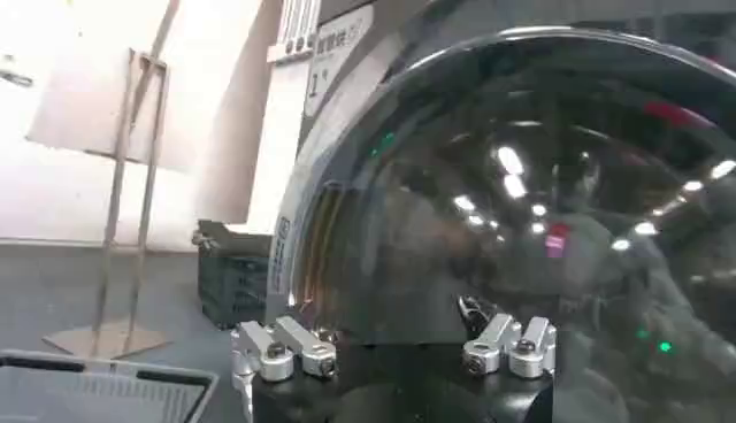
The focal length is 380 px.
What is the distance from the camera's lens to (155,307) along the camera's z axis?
188.0 centimetres

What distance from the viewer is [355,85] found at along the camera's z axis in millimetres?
406

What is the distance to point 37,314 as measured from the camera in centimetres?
153.5

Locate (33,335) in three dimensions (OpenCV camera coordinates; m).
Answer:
(-1.218, 0.416, 1.355)

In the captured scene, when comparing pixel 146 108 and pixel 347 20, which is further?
pixel 146 108

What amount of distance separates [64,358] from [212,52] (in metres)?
1.10

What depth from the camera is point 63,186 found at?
2.68 metres

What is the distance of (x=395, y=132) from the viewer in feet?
1.31

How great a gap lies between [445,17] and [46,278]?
8.078ft

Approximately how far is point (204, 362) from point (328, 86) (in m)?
1.31

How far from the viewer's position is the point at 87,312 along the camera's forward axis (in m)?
1.64

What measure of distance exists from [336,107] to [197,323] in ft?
5.55

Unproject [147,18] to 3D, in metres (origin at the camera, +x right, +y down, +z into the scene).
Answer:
(-0.734, -0.652, 1.229)

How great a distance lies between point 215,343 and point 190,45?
1184 mm

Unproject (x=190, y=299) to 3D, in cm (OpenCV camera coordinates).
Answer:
(-101.0, 44.5, 209.9)

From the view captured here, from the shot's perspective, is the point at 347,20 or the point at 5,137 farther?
the point at 5,137

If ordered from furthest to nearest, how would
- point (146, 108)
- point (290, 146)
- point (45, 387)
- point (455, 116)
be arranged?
1. point (290, 146)
2. point (146, 108)
3. point (45, 387)
4. point (455, 116)

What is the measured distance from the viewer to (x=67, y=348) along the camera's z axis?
50.68 inches

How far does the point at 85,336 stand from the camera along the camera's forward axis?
4.597 ft

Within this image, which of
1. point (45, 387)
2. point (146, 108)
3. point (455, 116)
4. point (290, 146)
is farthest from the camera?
point (290, 146)

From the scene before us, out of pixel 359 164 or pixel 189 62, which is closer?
pixel 359 164

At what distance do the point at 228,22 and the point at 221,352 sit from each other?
4.222 ft

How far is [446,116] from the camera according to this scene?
37.1 centimetres
